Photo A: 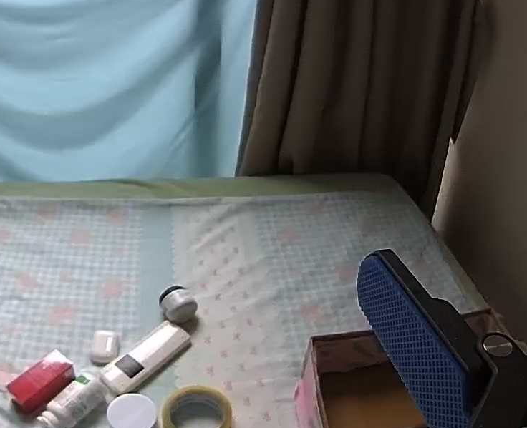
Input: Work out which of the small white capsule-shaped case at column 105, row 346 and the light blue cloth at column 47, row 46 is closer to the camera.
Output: The small white capsule-shaped case
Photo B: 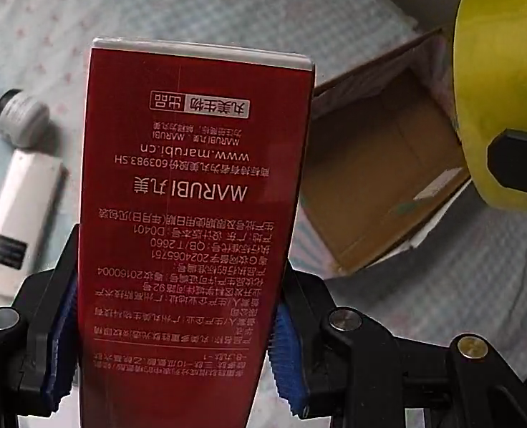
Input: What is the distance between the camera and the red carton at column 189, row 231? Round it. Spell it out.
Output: Eight centimetres
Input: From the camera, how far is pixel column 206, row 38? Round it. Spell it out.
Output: Fifty-two centimetres
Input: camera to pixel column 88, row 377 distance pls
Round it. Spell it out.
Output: Nine centimetres
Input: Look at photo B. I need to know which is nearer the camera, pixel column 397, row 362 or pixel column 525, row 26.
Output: Pixel column 397, row 362
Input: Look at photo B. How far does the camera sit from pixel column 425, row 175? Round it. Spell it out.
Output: Fifty-five centimetres
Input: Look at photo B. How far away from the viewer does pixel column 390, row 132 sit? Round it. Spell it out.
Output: Fifty-six centimetres
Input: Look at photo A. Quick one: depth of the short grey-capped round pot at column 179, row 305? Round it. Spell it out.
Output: Seventy-two centimetres
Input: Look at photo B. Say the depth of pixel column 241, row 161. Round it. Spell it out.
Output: Eight centimetres
